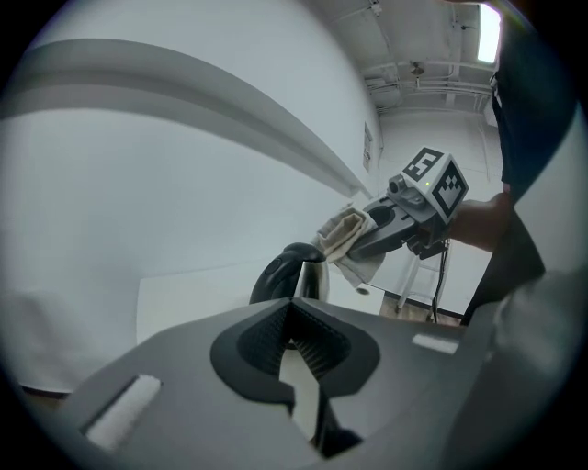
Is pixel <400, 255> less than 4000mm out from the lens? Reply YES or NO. YES.
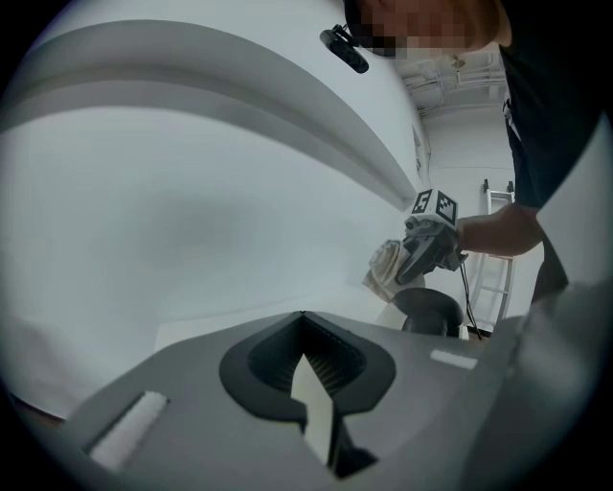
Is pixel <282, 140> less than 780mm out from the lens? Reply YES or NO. YES.
